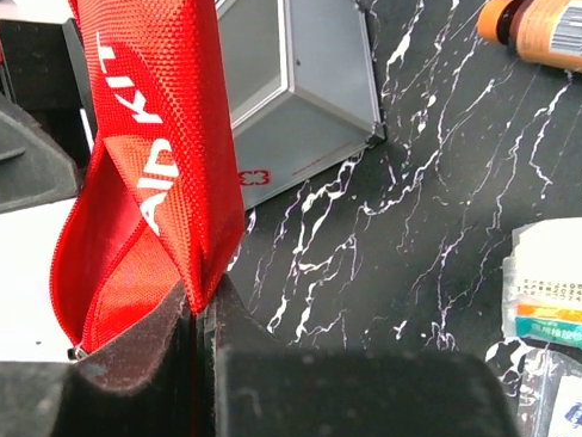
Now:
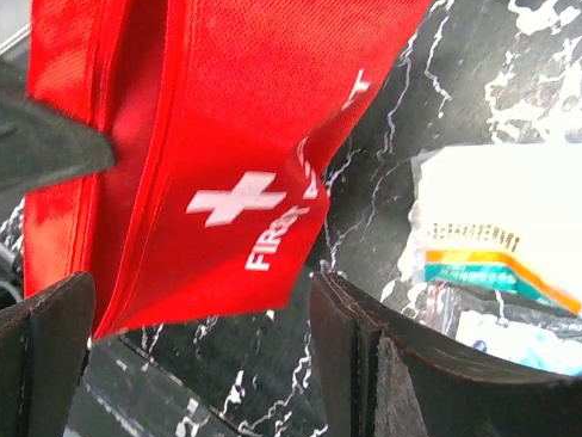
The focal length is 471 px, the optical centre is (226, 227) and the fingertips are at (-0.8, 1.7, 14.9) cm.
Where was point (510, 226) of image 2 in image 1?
out of view
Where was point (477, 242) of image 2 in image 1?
[570, 302]
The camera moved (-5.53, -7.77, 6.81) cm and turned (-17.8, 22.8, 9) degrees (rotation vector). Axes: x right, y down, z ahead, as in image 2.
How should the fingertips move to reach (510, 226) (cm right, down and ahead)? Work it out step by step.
Same point in image 1: out of view, so can't triangulate
Estimated depth ≈ 22.8 cm
Right of the camera ≈ 13.9 cm
Down from the camera ≈ -0.1 cm
Offset = (right, down, depth) - fingertips = (13.9, -0.1, 22.8) - (-0.8, 1.7, 14.9) = (14.7, -1.8, 7.9) cm
Between the fingers? no
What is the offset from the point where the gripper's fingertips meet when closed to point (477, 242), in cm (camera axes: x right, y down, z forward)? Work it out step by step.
Same point in image 1: (570, 302)
Lens distortion: small
Corrected for the turn = (570, 302) rotated by (17.8, -22.8, -9) degrees = (335, 120)
Disparity in x = 335 - 477 = -142 px
Pixels from centre = 335 - 226 = 109 px
Depth = (focal length · move right - pixels from centre · move ahead) / disparity = (471 · (-5.53) - 109 · 6.81) / (-142) = (-2604.63 - 742.29) / (-142) = -3346.92 / (-142) = 23.6 cm
Right of the camera ≈ 12.8 cm
Down from the camera ≈ 0.8 cm
Offset = (right, down, depth) - fingertips = (12.8, 0.8, 23.6) - (-0.8, 1.7, 14.9) = (13.6, -0.9, 8.7) cm
Between the fingers? no
